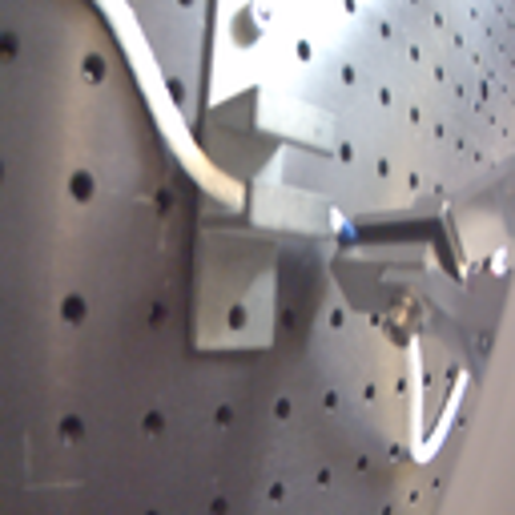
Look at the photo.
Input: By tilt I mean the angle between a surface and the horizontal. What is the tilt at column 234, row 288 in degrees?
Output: 1°
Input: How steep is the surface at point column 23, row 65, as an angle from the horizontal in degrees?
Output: 0°
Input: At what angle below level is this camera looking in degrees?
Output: 54°
